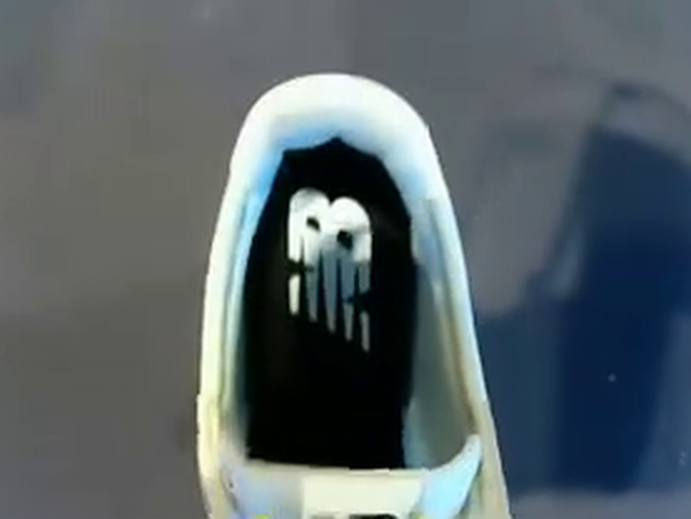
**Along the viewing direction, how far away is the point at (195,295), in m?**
0.23 m

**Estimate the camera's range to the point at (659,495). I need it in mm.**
221 mm

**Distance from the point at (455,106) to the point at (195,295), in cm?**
15 cm

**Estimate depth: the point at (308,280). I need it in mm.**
187 mm

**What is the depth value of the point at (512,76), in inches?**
9 in

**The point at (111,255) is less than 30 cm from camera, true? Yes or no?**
yes

